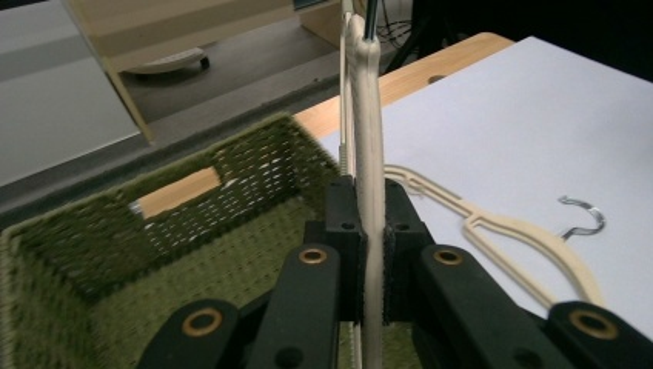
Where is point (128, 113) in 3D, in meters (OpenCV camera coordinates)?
(-0.775, -0.281, 1.299)

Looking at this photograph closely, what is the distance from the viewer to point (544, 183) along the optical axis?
0.428 m

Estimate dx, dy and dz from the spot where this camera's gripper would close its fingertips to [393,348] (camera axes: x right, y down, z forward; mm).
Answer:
(50, 140, 186)

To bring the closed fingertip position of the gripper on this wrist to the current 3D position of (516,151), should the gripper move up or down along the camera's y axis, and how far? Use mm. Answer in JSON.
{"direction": "up", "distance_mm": 54}

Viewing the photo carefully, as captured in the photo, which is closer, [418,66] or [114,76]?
[418,66]

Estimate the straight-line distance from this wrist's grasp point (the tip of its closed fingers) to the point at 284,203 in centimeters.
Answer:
30.1

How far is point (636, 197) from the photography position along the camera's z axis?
0.409 meters

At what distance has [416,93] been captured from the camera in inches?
22.33

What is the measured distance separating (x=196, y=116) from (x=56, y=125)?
1.722ft

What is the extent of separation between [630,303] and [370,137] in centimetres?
39.7

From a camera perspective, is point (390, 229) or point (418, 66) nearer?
point (390, 229)

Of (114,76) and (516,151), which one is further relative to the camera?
(114,76)

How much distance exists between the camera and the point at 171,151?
139.1cm

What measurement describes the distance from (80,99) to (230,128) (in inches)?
21.33

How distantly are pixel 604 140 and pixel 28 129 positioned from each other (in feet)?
5.088

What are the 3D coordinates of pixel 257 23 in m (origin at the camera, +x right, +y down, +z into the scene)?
(-0.293, -0.686, 1.417)

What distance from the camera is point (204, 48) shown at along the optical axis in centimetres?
197.1

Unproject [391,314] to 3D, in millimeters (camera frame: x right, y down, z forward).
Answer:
(16, 32, 83)

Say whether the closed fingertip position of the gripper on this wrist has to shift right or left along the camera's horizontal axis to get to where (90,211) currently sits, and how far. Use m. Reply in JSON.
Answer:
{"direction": "left", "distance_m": 0.211}

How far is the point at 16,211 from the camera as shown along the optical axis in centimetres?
118.8

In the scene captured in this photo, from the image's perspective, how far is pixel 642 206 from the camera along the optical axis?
0.400m

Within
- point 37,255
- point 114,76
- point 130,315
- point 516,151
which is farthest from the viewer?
point 114,76

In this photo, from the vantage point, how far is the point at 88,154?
1290mm

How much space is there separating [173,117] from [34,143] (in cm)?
52.0

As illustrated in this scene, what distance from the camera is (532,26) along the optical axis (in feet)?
3.648

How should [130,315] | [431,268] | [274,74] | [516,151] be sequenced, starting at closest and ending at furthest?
[431,268] < [130,315] < [516,151] < [274,74]

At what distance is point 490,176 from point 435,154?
0.077 meters
